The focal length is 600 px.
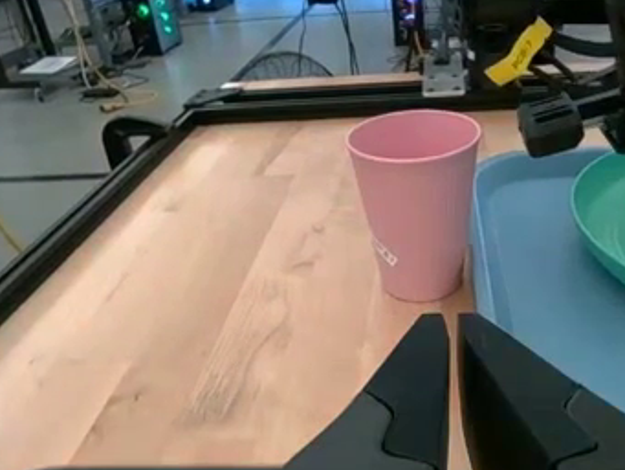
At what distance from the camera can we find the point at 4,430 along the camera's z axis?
35.1 centimetres

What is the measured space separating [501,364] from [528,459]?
1.7cm

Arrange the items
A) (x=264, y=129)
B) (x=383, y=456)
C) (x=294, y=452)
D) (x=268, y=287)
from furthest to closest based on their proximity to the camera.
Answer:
(x=264, y=129) → (x=268, y=287) → (x=294, y=452) → (x=383, y=456)

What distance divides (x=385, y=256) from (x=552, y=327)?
11.3 centimetres

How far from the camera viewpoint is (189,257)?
0.487m

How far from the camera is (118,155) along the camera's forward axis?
0.707m

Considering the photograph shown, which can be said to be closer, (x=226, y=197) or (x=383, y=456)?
(x=383, y=456)

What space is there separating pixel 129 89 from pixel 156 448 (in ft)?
11.740

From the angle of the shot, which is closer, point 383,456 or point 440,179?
point 383,456

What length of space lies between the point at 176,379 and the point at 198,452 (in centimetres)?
6.1

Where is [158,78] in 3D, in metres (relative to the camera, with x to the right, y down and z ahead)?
(-0.919, -0.954, 3.738)

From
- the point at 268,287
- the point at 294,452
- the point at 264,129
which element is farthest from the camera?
the point at 264,129

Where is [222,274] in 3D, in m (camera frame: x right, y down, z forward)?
(-0.065, 0.029, 0.458)

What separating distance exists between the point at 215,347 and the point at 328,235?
0.466 ft

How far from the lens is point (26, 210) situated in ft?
8.469

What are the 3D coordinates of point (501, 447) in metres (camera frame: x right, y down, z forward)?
(0.025, 0.028, 0.075)

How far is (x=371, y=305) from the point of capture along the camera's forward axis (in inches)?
15.71

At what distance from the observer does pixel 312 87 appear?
2.580 feet

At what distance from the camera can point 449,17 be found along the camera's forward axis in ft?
2.381

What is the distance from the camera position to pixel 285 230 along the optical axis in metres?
0.504

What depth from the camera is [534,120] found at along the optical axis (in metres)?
0.346

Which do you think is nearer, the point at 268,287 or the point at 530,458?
the point at 530,458

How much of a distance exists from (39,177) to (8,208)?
0.970ft
